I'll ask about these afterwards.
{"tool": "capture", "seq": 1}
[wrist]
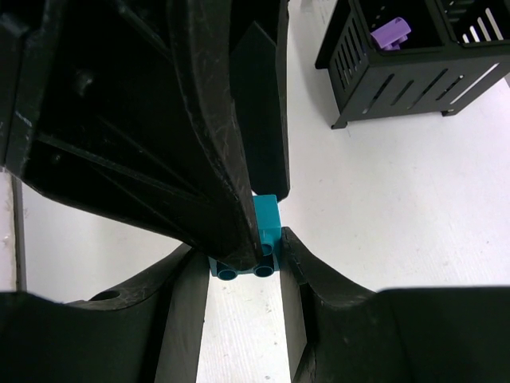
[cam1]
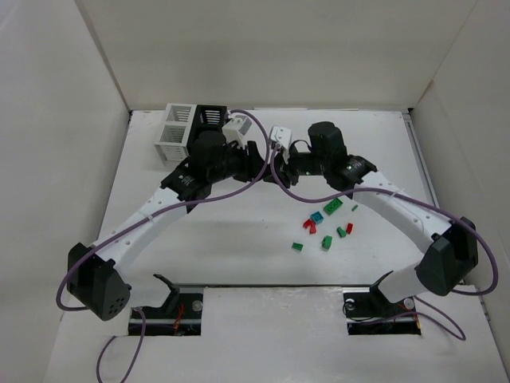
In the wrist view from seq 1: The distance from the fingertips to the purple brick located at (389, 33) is 27.5 cm.
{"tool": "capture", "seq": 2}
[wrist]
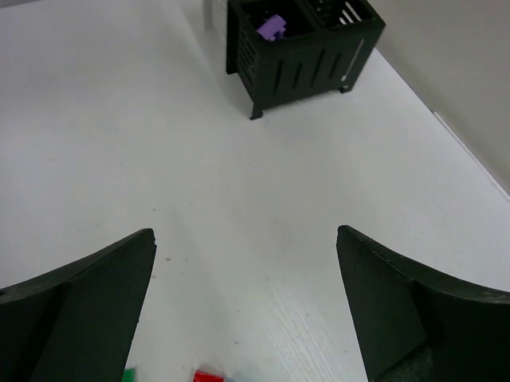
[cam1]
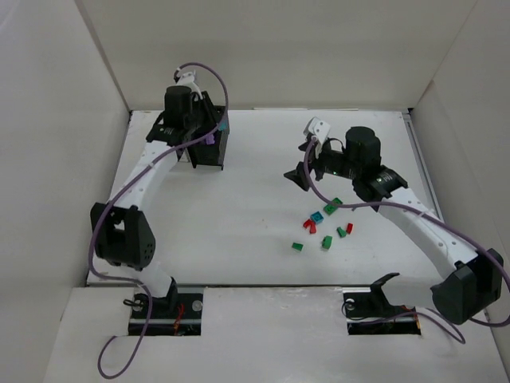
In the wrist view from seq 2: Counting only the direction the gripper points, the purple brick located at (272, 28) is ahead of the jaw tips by 32.1 cm.
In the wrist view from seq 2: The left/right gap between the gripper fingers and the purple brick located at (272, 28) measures 2.7 cm to the right.
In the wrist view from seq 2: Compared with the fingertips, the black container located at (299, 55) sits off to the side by 6.1 cm to the right.
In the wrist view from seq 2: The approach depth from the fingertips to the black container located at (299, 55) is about 31.2 cm.
